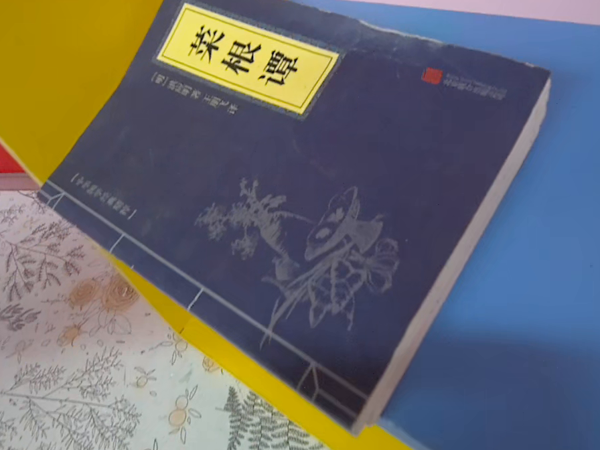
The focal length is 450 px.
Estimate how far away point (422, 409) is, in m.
0.133
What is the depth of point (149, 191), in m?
0.190
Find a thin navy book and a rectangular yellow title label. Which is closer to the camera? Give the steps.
Thin navy book: at (290, 169), depth ≈ 17.2 cm
Rectangular yellow title label: at (268, 65), depth ≈ 19.3 cm
Compare the depths: 17.2 < 19.3
Answer: thin navy book
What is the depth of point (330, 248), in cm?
15.0
